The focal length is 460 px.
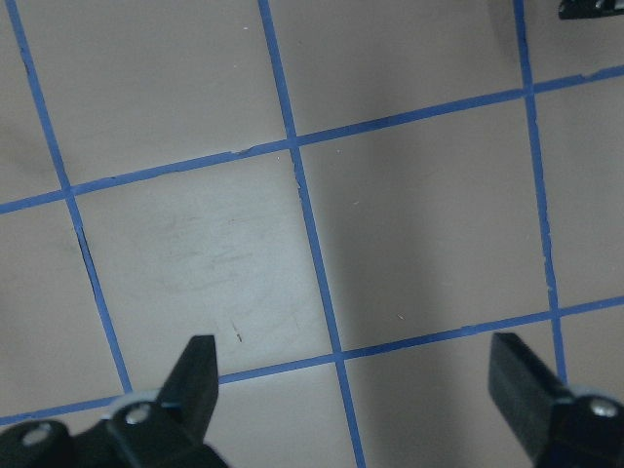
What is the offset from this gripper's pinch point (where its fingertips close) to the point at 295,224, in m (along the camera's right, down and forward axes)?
(-0.036, -0.047, 0.317)

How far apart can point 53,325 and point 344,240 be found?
1.086 ft

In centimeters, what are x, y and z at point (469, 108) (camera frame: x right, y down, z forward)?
(14.9, -12.3, 45.3)

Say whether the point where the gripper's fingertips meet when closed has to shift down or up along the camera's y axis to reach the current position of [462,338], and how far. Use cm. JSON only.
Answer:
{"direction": "down", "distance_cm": 7.8}

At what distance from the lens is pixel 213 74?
1.471 ft

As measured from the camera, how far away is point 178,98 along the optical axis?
453 millimetres

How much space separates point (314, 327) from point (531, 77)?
337 mm

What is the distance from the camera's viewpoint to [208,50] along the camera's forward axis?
17.48 inches

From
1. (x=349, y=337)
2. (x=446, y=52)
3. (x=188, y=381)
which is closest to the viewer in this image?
(x=188, y=381)

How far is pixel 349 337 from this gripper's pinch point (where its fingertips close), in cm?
34.9

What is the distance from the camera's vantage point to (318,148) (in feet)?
1.513

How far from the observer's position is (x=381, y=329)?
1.629ft

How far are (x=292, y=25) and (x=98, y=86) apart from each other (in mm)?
201

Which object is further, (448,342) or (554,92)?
(448,342)

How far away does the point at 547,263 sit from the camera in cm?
48.2

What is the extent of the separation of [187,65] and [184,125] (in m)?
0.057

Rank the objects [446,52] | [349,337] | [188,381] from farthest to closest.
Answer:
[349,337] > [446,52] > [188,381]

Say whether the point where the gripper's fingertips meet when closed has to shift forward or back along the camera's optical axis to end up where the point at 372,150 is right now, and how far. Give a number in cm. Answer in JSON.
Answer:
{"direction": "forward", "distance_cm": 30.2}

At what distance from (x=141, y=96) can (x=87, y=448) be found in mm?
420

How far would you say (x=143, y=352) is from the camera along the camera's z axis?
0.502 metres

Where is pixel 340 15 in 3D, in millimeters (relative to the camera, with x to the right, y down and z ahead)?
(20, -209, 438)

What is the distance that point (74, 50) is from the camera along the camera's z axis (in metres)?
0.444

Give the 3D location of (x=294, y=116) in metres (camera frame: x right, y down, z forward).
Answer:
(-0.025, -0.116, 0.455)

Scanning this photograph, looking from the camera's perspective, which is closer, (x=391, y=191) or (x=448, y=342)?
(x=391, y=191)

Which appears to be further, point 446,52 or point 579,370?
point 579,370

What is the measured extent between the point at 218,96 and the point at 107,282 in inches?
9.06

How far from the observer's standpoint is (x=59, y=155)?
1.518 ft
